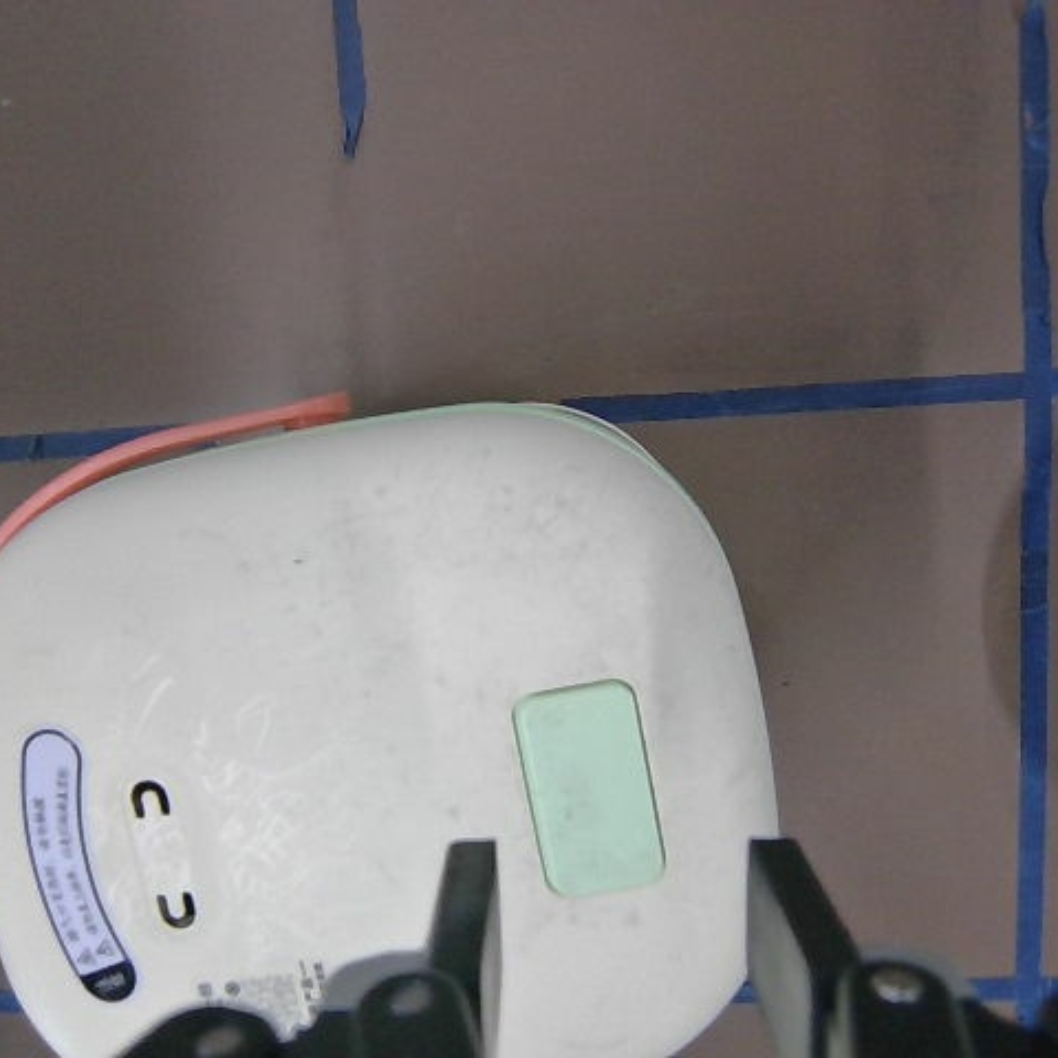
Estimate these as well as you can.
the button at (587, 790) width: 2.6 centimeters
the button at (587, 790) depth estimate: 21.2 centimeters
the button at (587, 790) estimated length: 4.6 centimeters
